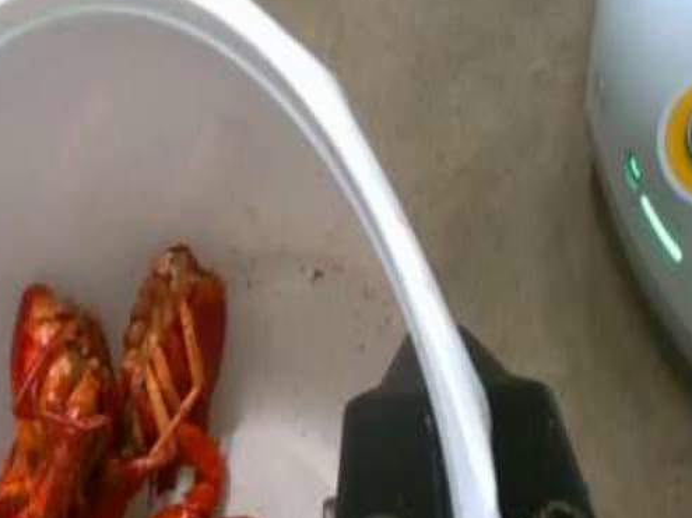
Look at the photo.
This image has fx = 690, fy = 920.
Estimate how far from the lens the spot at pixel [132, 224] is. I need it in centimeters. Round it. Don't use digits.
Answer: twenty-three centimetres
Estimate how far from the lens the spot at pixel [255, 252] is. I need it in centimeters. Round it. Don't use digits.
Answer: twenty-two centimetres
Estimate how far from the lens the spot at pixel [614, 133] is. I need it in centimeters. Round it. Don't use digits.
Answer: sixty-four centimetres
